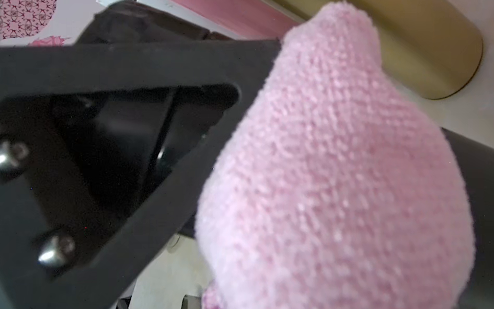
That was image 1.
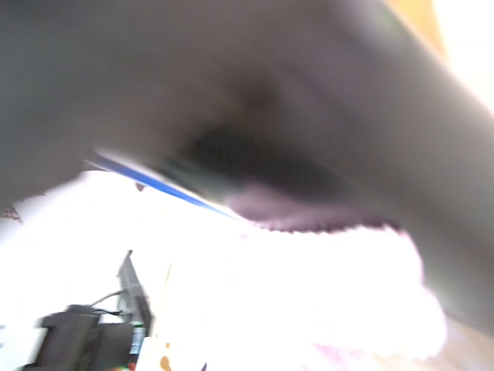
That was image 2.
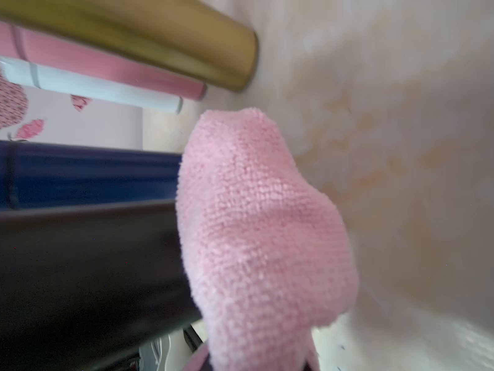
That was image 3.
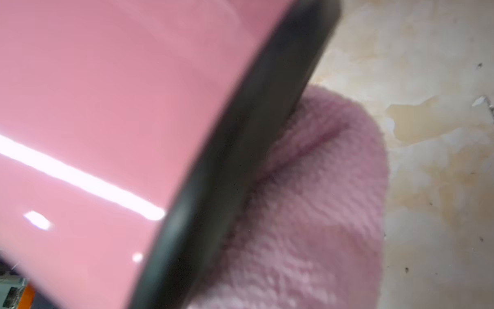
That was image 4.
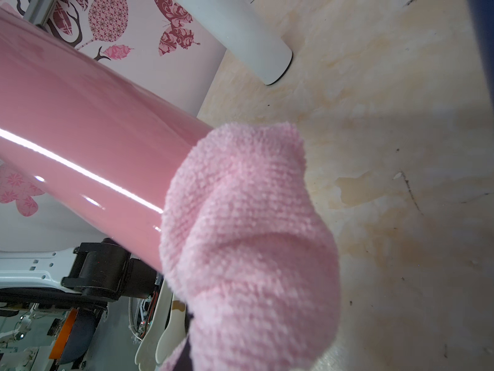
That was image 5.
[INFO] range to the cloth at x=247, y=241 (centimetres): 4.9
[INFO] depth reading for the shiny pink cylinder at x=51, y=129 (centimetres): 7.0
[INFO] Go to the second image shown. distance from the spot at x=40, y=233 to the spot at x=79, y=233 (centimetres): 7.5
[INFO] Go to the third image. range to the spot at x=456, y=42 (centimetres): 9.5
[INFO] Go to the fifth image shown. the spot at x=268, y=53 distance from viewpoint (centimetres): 32.6
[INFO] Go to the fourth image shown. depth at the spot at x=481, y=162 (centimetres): 16.4
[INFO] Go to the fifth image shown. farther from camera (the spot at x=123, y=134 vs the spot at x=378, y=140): spot at x=378, y=140
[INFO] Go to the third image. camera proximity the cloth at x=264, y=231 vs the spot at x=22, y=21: cloth at x=264, y=231
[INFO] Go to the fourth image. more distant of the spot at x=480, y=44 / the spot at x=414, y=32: spot at x=414, y=32
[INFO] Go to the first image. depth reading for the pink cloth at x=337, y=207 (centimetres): 5.6
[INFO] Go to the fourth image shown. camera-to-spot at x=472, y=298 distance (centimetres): 15.3
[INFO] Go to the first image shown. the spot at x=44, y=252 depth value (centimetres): 8.4
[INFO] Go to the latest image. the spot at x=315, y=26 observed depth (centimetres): 33.6
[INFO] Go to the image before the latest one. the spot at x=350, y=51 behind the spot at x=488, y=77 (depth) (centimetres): 7.4
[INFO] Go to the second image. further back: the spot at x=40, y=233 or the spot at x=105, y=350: spot at x=40, y=233
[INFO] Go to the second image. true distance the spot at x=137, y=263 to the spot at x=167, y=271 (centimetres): 21.7
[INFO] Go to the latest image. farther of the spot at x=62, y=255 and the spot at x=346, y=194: spot at x=62, y=255
